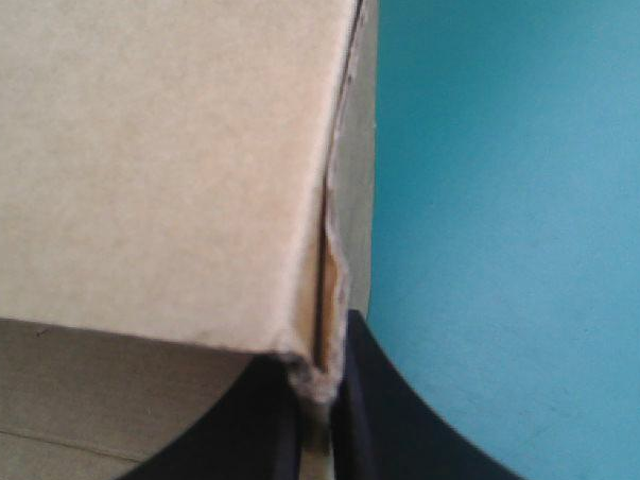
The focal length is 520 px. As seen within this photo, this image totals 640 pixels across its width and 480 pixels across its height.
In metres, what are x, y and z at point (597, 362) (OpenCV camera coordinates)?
(0.118, 0.052, 0.231)

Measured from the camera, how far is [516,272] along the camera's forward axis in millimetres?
251

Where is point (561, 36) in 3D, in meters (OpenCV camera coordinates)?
(0.135, -0.114, 0.292)

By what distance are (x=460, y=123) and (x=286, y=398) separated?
23.3 cm

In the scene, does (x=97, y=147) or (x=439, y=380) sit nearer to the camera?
(x=97, y=147)

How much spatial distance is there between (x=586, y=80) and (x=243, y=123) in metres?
0.255

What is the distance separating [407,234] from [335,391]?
0.185 meters

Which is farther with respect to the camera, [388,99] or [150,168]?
[388,99]

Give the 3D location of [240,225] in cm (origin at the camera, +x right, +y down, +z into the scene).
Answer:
(-1.2, -0.2, 8.0)

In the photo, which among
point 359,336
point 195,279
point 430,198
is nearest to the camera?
point 195,279

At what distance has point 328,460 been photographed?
10.8 centimetres

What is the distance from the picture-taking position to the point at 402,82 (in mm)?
298

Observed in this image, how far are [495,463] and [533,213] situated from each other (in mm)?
212

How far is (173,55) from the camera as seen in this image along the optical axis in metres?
0.094

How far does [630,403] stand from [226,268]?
21.3 cm

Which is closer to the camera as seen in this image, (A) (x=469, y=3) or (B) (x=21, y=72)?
(B) (x=21, y=72)

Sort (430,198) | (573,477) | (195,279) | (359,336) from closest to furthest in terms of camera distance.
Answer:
(195,279)
(359,336)
(573,477)
(430,198)

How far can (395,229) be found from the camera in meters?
0.269

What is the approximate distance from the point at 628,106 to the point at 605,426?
158 millimetres

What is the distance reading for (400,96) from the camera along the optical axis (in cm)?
29.5

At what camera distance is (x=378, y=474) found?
2.53 inches

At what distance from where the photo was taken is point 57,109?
9.2 centimetres

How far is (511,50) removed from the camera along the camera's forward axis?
0.964 ft
